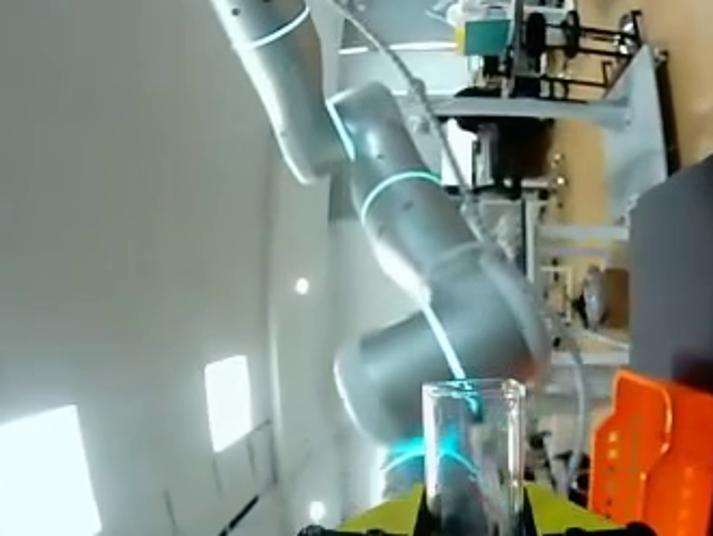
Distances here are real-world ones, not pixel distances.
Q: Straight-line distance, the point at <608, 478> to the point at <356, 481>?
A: about 5.07 metres
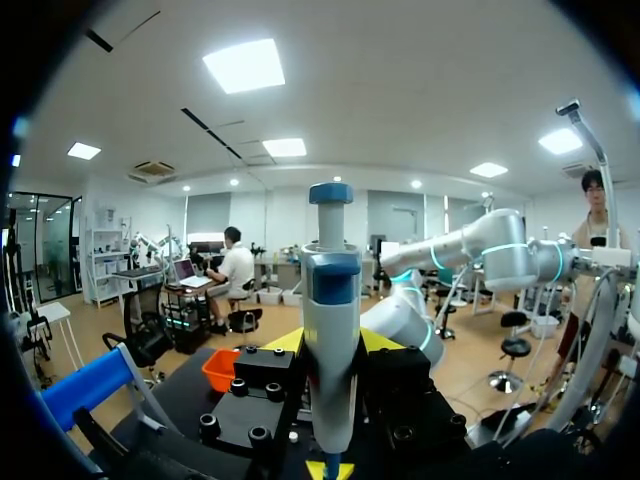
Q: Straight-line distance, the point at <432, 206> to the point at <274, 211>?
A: about 4.34 metres
